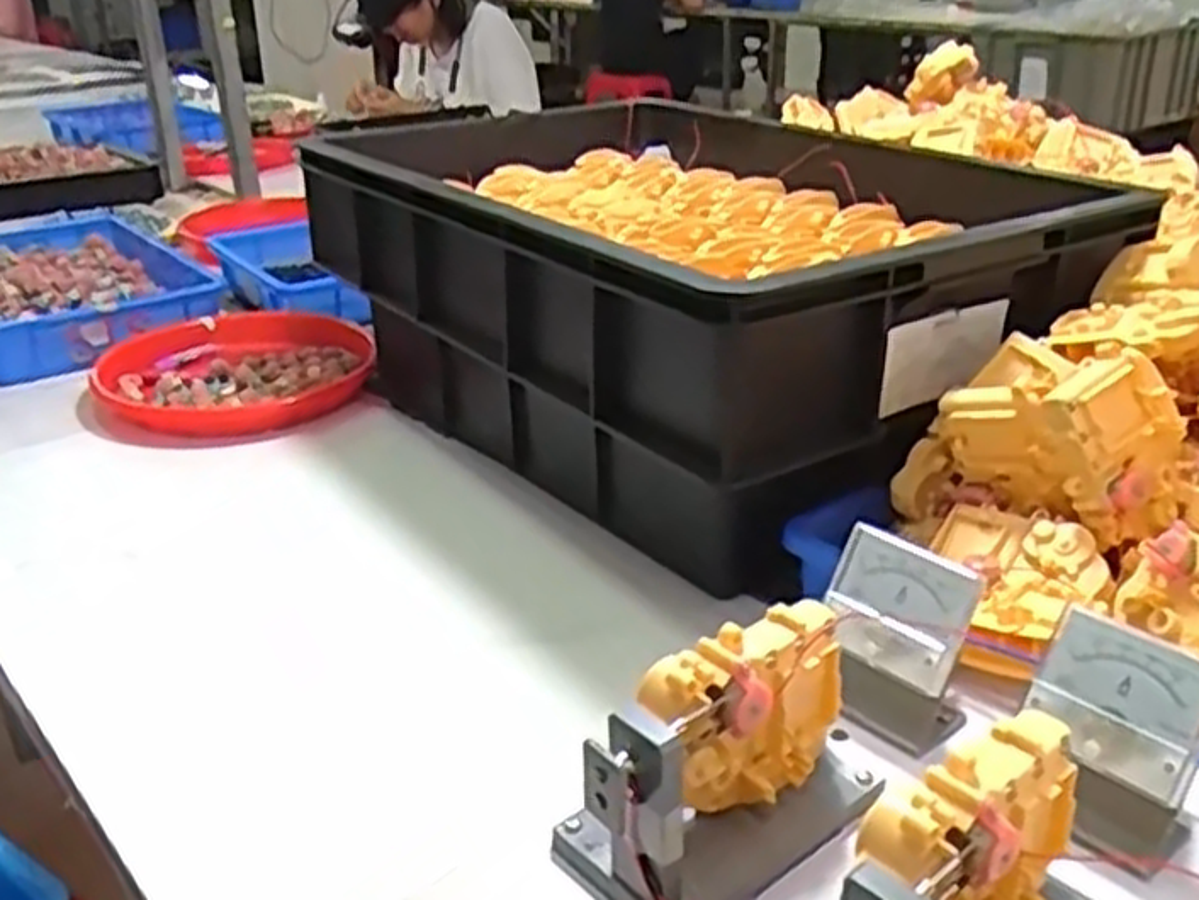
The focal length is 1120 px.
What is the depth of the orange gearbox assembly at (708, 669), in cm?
42.8
